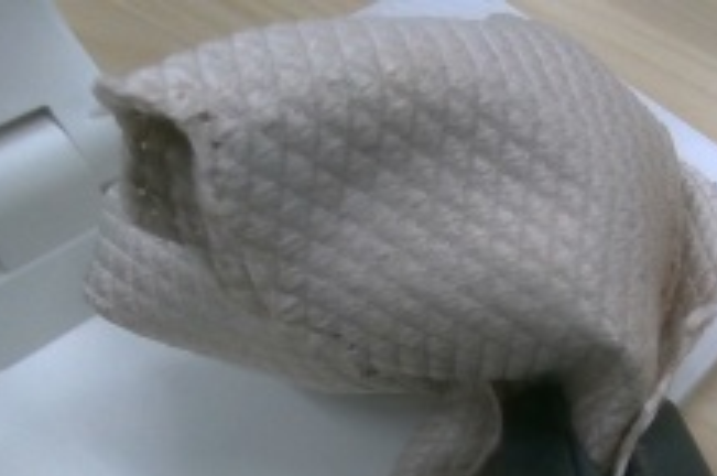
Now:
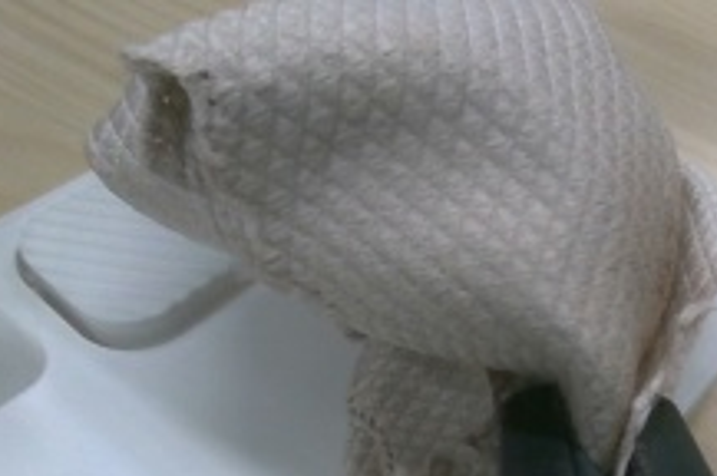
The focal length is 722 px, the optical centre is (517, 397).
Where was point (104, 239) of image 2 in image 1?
hidden
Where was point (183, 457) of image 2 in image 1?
hidden
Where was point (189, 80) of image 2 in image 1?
moved
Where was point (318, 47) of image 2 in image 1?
moved
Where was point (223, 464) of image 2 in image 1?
hidden
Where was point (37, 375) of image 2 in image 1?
hidden
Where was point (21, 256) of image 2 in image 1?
hidden
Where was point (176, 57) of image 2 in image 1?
moved
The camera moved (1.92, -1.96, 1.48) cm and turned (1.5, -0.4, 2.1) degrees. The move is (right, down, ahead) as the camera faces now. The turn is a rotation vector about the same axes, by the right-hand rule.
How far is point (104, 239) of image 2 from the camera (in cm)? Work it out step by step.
Same point in image 1: hidden, so can't triangulate
Depth by eye ≈ 13.1 cm
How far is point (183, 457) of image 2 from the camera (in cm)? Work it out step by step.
Same point in image 1: hidden, so can't triangulate
Depth by eye ≈ 11.6 cm
